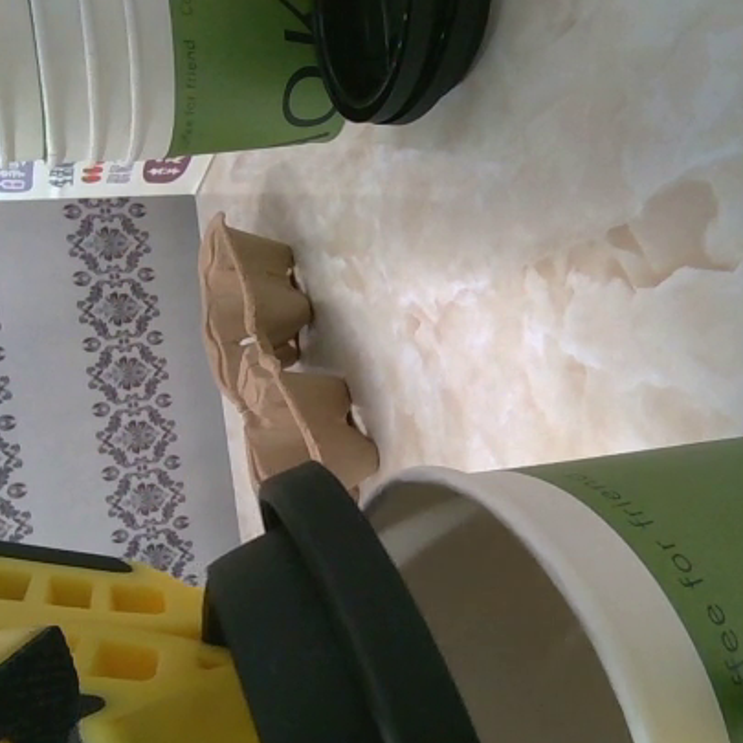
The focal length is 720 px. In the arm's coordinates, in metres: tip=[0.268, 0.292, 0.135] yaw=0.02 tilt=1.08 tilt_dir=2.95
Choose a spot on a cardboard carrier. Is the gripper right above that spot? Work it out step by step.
Cardboard carrier: at (279, 373)
Where the gripper would land: (423, 662)
Error right in the picture ≈ -0.281 m
Error up in the picture ≈ -0.029 m (measured parallel to the ground, though from here the point appears above the landing spot)
Picture right, in the arm's axes = (cos(yaw), sin(yaw)) = (cos(0.02), sin(0.02)) = (1.000, 0.020)
Picture up, in the arm's axes = (-sin(yaw), cos(yaw)) = (-0.020, 1.000)
Move = error right × picture right + error up × picture up = -0.281 × (1.000, 0.020) + (-0.029) × (-0.020, 1.000) = (-0.280, -0.035) m
Goal = tip + move = (0.268, 0.292) + (-0.280, -0.035) = (-0.012, 0.257) m
Distance to move = √((-0.280)² + (-0.035)²) = 0.282 m
Lined up (within 0.02 m)? 0.282 ≥ 0.02, so no
